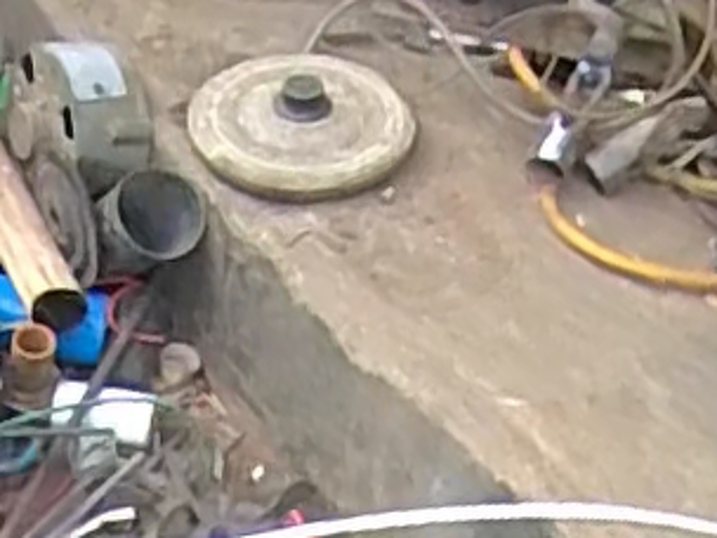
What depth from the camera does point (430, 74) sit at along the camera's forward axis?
0.917m

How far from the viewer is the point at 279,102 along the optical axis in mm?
868

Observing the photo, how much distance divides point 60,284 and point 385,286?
0.814ft

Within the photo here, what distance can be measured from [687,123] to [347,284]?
0.780 feet

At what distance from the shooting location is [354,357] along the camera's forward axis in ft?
2.454

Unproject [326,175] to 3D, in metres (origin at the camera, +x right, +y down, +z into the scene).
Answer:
(-0.020, -0.059, 0.840)

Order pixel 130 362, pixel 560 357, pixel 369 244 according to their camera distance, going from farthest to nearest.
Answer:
pixel 130 362
pixel 369 244
pixel 560 357

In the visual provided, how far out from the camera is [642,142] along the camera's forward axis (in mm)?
836

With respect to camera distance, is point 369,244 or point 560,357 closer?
point 560,357

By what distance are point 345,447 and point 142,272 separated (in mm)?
199

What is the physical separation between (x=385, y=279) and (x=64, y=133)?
0.282 meters

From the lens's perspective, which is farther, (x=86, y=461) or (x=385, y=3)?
(x=385, y=3)

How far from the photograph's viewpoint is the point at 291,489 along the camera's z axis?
2.724 ft

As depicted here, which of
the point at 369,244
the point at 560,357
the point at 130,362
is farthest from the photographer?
the point at 130,362

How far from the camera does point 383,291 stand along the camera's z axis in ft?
2.503

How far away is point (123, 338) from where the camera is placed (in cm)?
89.5

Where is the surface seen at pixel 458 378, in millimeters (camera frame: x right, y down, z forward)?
(53, 58, 698)

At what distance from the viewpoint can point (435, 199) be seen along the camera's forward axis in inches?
32.89

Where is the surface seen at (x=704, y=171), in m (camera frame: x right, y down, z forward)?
(0.215, -0.061, 0.842)

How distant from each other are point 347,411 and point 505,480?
0.149m

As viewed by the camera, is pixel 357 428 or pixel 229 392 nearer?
pixel 357 428

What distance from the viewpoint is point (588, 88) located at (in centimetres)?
84.4

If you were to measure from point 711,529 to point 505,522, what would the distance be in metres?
0.098
